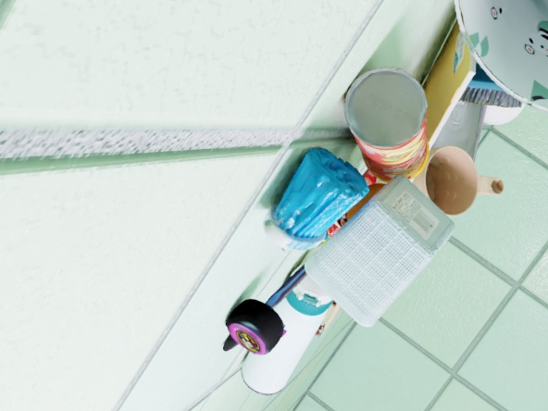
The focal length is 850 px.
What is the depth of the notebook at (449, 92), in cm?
94.2
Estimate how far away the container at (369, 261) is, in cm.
81.8
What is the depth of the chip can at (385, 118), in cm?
80.0
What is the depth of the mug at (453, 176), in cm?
105.2
